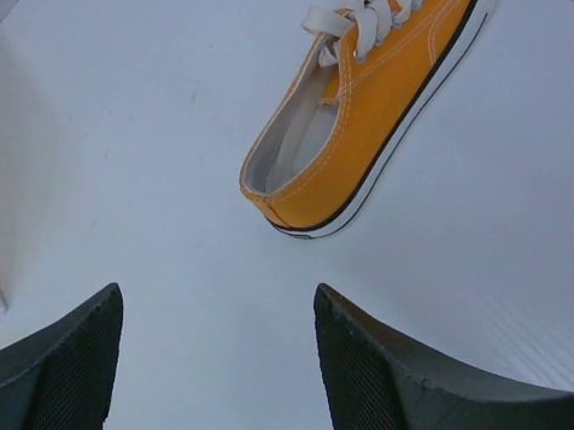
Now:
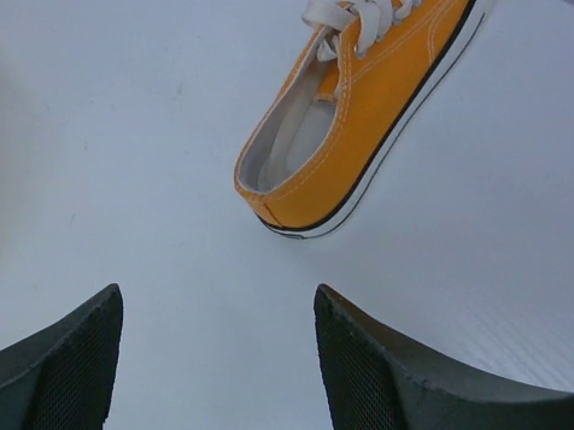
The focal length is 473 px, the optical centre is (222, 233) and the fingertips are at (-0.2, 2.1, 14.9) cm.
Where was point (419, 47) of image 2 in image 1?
[419, 49]
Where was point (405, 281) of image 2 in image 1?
[412, 280]
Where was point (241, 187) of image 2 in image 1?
[246, 189]
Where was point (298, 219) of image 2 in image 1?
[303, 220]
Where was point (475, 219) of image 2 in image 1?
[481, 218]
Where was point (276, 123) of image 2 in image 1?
[283, 126]
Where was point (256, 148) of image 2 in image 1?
[262, 151]
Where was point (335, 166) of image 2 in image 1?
[337, 167]
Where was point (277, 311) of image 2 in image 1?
[285, 310]
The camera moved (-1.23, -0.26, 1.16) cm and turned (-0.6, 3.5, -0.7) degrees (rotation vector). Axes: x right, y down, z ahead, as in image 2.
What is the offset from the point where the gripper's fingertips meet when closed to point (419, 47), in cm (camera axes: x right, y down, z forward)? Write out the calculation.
Same point in image 1: (419, 49)
Lens distortion: small
With the camera's turn undone = (419, 49) rotated by (0.6, -3.5, 0.7) degrees = (389, 50)
Parallax in x = 389 - 419 = -30 px
Pixels from centre = 389 - 222 = 167 px
Depth = (focal length * move right - pixels from centre * move ahead) / parallax = (473 * (-1.23) - 167 * 1.16) / (-30) = (-581.79 - 193.72) / (-30) = -775.51 / (-30) = 25.9 cm
Right of the camera ~ 10.9 cm
Down from the camera ~ -10.3 cm
From the fingertips = (right, down, depth) - fingertips = (10.9, -10.3, 25.9) - (-0.2, 2.1, 14.9) = (11.1, -12.4, 11.0) cm
If I closed now, would that point be between the fingertips? no
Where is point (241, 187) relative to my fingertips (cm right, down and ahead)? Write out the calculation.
Same point in image 1: (246, 189)
Lens distortion: small
With the camera's turn undone = (246, 189) rotated by (0.6, -3.5, 0.7) degrees = (218, 184)
Parallax in x = 218 - 241 = -23 px
Pixels from centre = 218 - 222 = -4 px
Depth = (focal length * move right - pixels from centre * move ahead) / parallax = (473 * (-1.23) - (-4) * 1.16) / (-23) = (-581.79 - (-4.64)) / (-23) = -577.15 / (-23) = 25.1 cm
Right of the camera = (x - centre x) * depth / focal length = (241 - 222) * 25.1 / 473 = 1.0 cm
Down from the camera = (y - centre y) * depth / focal length = (187 - 233) * 25.1 / 473 = -2.4 cm
From the fingertips = (right, down, depth) - fingertips = (1.0, -2.4, 25.1) - (-0.2, 2.1, 14.9) = (1.2, -4.5, 10.2) cm
If I closed now, would that point be between the fingertips? no
